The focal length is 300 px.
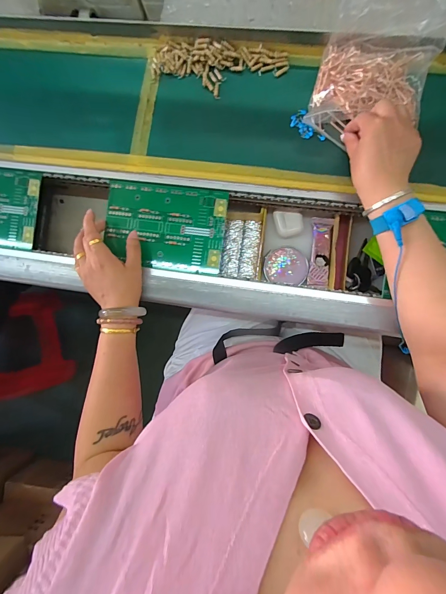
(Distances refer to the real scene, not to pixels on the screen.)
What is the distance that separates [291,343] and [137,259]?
31.3 centimetres

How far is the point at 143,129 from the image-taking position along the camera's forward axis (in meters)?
0.438

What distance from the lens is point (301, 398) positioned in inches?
10.85

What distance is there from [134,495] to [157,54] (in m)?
0.537

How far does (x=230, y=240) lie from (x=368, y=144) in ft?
0.822

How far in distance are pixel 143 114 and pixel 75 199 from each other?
0.771 feet

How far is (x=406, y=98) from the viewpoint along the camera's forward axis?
394mm

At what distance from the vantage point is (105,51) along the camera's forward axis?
450 mm

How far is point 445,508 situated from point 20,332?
4.178ft

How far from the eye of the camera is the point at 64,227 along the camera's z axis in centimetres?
57.6

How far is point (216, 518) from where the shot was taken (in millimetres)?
196

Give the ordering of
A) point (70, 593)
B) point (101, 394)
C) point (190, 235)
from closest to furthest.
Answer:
1. point (70, 593)
2. point (101, 394)
3. point (190, 235)

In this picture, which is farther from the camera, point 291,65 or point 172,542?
point 291,65

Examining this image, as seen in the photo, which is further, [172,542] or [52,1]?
[52,1]

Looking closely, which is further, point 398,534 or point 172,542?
point 172,542

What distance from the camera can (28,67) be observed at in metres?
0.499

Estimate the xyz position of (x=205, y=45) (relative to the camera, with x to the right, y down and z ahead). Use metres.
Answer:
(-0.024, -0.348, 0.421)

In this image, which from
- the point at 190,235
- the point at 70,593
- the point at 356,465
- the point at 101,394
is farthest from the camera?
the point at 190,235

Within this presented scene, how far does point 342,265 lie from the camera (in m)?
0.481

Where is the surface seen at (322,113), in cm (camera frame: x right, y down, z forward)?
(13.4, -24.9, 41.1)

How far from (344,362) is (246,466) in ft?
1.207

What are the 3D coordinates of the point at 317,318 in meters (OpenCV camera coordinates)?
(0.129, 0.029, 0.417)

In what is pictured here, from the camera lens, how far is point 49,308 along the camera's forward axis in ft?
3.691
